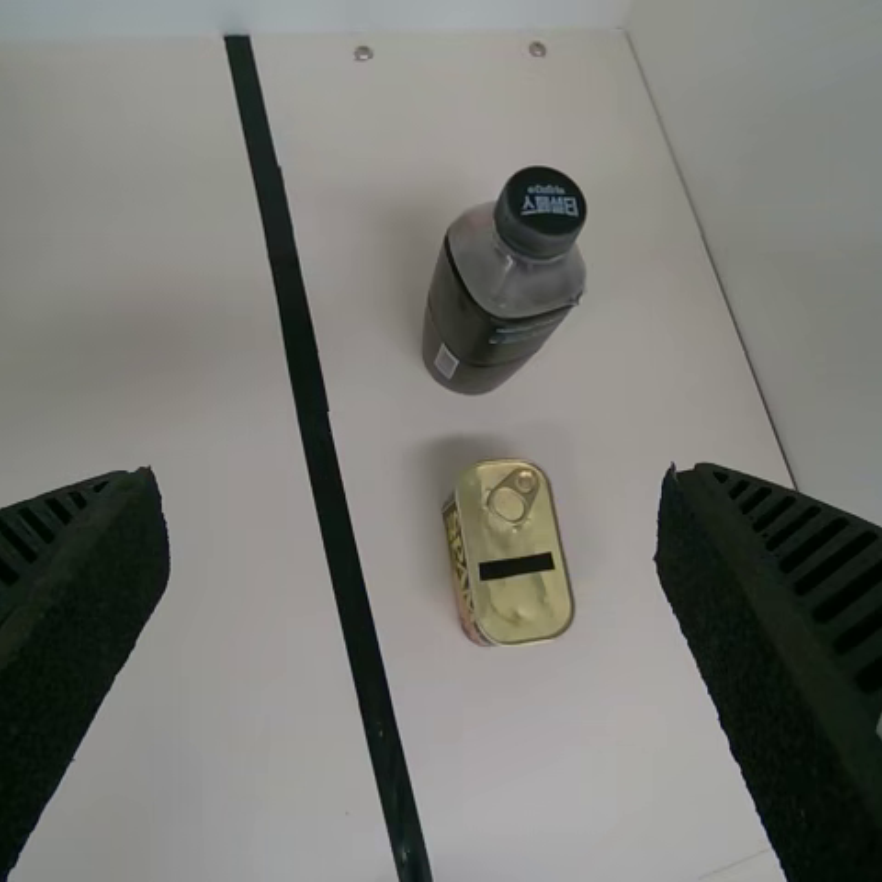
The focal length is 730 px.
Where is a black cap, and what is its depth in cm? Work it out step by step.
Location: (542, 203)
Edge pixels: (519, 253), (560, 172)
Apparent span = √((560 - 519)² + (253 - 172)²) = 91 px
True span ≈ 4.2 cm
Depth = focal length × true span / apparent span = 730 × 4.2 / 91 = 33.7 cm
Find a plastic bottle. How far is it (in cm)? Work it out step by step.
Location: (509, 274)
Edge pixels: (447, 232), (557, 324)
Apparent span = √((557 - 447)² + (324 - 232)²) = 143 px
True span ≈ 7.3 cm
Depth = focal length × true span / apparent span = 730 × 7.3 / 143 = 37.3 cm
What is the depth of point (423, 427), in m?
0.453
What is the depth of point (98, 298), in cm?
43.4
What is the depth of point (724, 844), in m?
0.413
